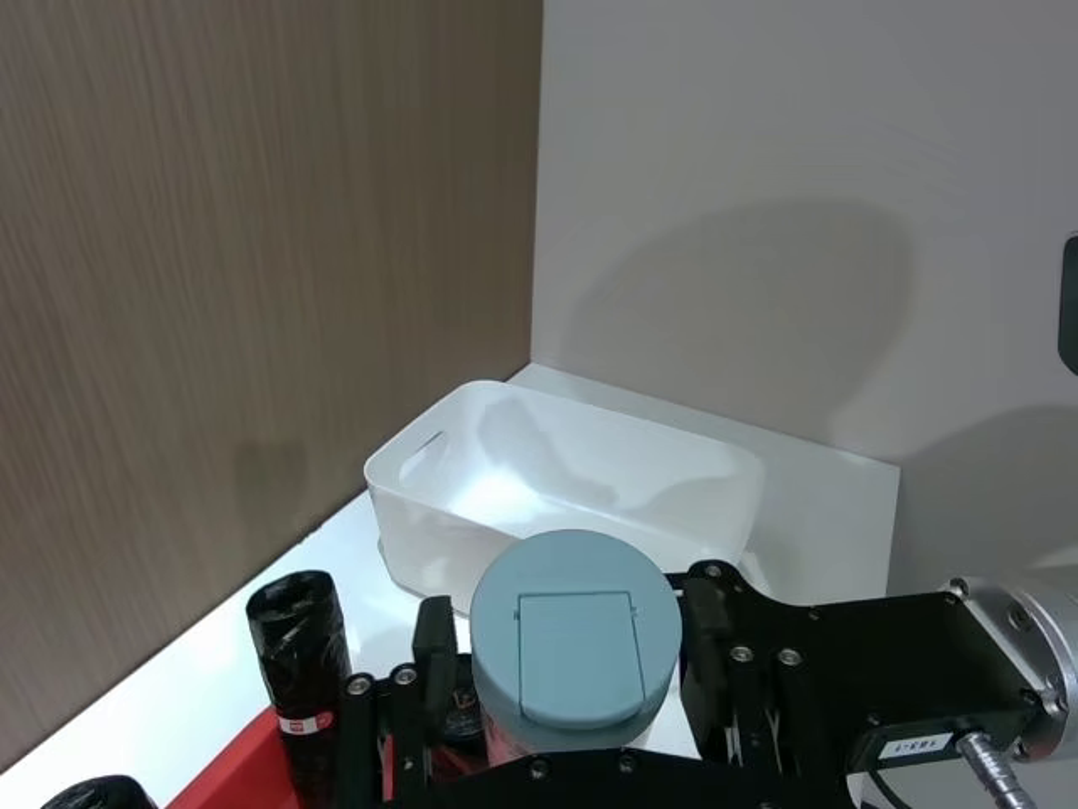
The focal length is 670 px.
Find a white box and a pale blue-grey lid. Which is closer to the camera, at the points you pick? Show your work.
White box: at (502, 464), depth ≈ 70.2 cm
Pale blue-grey lid: at (575, 610), depth ≈ 16.9 cm
Comparison: 16.9 < 70.2
Closer to the camera: pale blue-grey lid
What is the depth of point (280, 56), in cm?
46.6
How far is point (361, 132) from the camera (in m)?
0.554
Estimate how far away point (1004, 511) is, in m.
0.718
